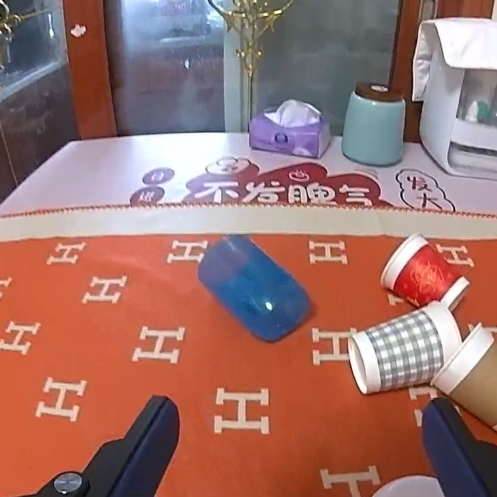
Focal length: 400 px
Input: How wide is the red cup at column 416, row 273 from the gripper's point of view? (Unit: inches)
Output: About 2.3 in.
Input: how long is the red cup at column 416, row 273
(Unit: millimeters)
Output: About 86 mm.
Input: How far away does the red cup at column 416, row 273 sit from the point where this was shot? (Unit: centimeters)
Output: About 40.7 cm.
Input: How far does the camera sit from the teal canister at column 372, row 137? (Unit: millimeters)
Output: About 673 mm.
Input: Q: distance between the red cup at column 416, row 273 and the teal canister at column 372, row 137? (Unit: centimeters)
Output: About 36.9 cm.
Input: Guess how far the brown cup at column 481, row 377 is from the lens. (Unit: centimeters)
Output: About 30.6 cm.
